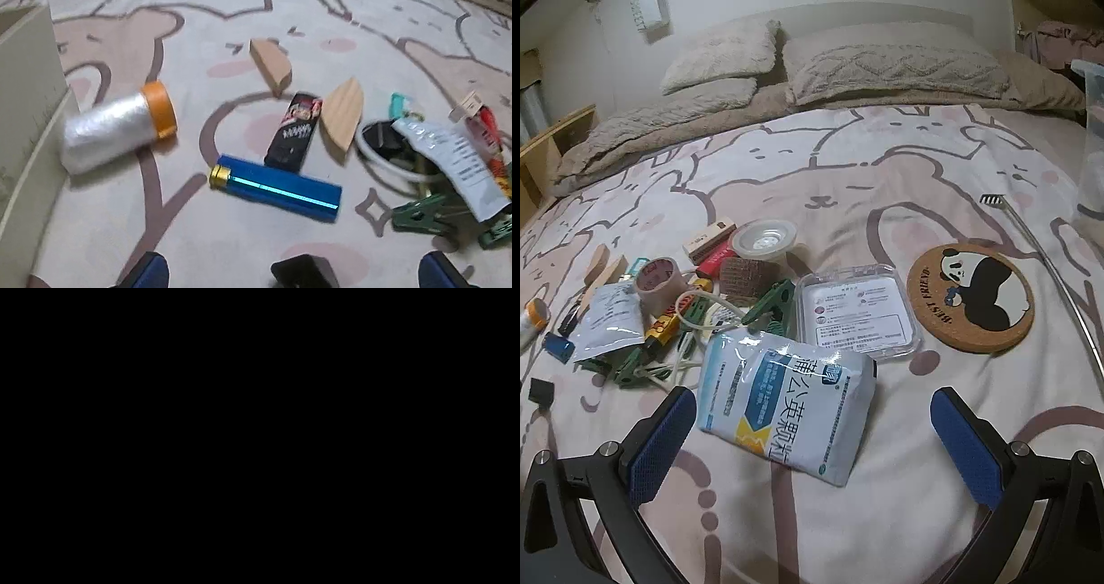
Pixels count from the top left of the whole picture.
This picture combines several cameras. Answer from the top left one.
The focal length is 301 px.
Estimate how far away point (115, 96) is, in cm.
24.0
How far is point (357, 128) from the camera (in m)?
0.228
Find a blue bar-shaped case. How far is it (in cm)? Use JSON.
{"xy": [279, 188], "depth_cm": 18.4}
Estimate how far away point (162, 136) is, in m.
0.195
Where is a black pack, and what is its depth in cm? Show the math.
Position in the image: (296, 137)
Edges: (279, 126), (311, 139)
Span in pixels = sqrt((311 - 279)^2 + (139 - 126)^2) = 35 px
Physical span: about 2.5 cm
Distance = focal length * physical span / span in pixels = 301 * 2.5 / 35 = 21.5 cm
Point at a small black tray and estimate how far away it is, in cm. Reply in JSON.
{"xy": [306, 281], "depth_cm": 13.5}
